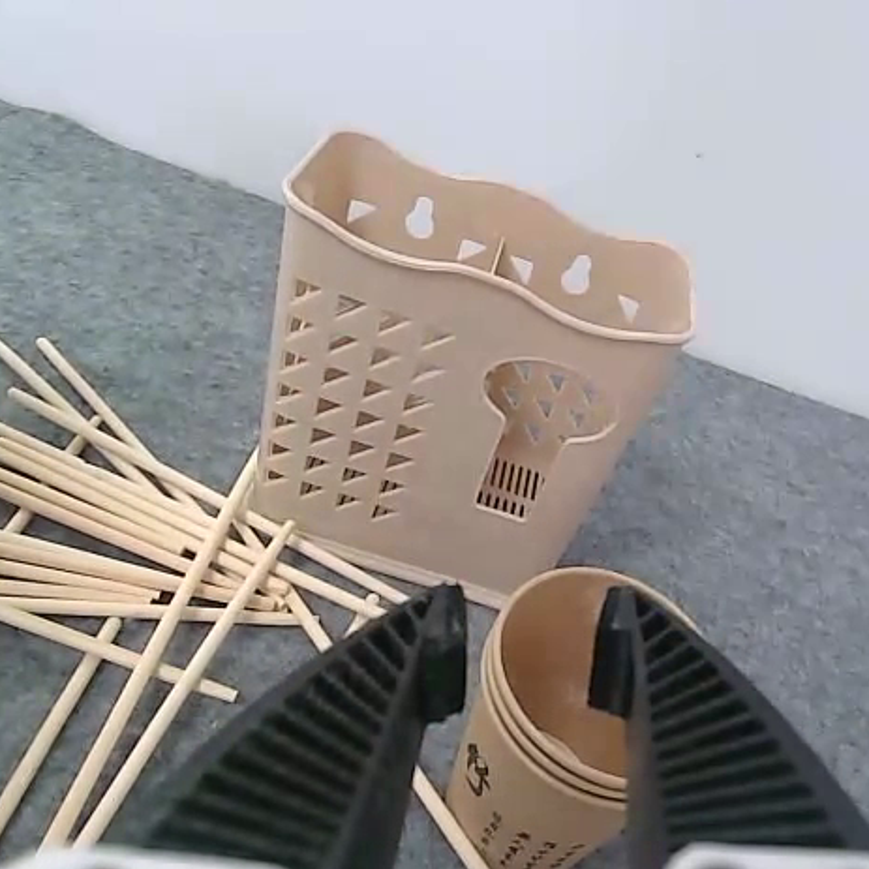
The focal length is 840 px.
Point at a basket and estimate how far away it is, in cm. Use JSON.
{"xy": [472, 348], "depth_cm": 29.6}
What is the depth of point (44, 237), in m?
0.472
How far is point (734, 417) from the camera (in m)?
0.571
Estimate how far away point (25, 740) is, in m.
0.281
